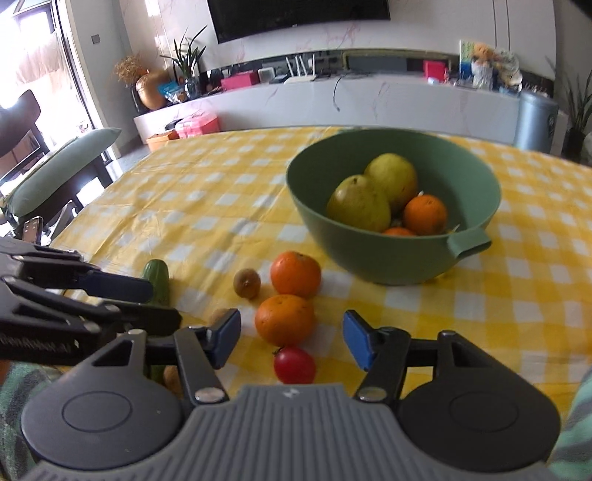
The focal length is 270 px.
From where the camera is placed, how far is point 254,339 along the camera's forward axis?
21.9 centimetres

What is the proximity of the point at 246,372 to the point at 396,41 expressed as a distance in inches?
75.27

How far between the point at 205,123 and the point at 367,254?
1953 mm

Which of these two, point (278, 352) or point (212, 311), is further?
point (212, 311)

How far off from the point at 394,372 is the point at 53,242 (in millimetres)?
641

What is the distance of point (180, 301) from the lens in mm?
260

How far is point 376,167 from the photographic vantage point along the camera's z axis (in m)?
0.277

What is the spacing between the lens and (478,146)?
40.4 cm

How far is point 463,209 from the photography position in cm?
25.2

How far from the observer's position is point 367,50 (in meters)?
1.442

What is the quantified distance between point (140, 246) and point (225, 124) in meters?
1.830

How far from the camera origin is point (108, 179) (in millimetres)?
824

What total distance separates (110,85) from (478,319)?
9.818 feet

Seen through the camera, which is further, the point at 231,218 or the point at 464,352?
the point at 231,218

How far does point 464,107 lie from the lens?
4.001ft

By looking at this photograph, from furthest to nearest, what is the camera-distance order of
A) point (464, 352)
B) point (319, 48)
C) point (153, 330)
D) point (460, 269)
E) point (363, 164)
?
point (319, 48), point (363, 164), point (460, 269), point (153, 330), point (464, 352)

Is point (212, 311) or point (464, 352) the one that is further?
point (212, 311)

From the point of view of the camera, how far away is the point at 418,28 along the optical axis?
1.168m

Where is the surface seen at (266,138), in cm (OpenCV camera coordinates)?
(-5.0, -23.0, 54.1)

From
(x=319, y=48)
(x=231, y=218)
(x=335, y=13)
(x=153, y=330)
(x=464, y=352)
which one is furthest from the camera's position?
(x=319, y=48)

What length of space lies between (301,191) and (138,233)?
263 millimetres

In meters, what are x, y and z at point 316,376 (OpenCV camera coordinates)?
(0.018, 0.093, 0.187)

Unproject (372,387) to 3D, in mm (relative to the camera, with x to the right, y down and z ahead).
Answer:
(20, 33, 59)
